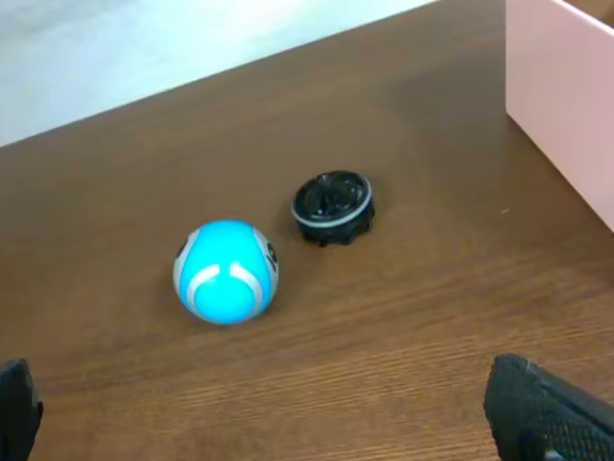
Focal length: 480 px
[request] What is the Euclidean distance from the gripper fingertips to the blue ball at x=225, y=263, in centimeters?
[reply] From the fingertips, the distance to the blue ball at x=225, y=263 comes to 15.7 cm.
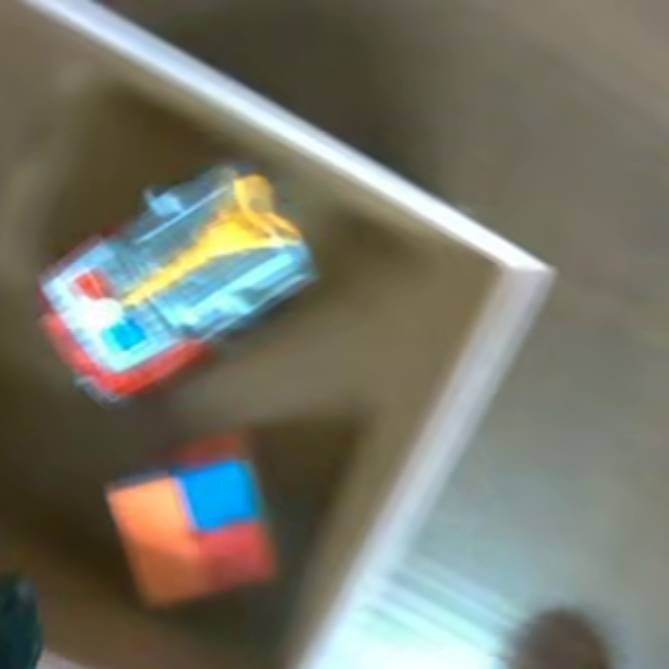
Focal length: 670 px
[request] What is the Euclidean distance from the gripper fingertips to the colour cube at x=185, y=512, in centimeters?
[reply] From the fingertips, the distance to the colour cube at x=185, y=512 comes to 18.0 cm.
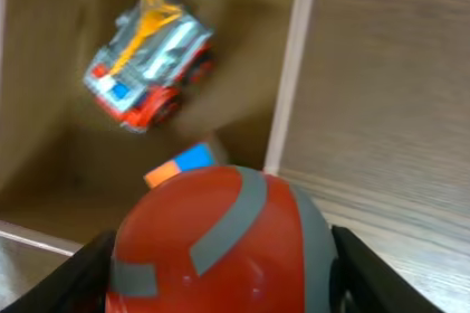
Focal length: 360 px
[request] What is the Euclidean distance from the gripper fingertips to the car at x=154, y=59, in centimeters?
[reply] From the fingertips, the distance to the car at x=154, y=59 comes to 16.5 cm.
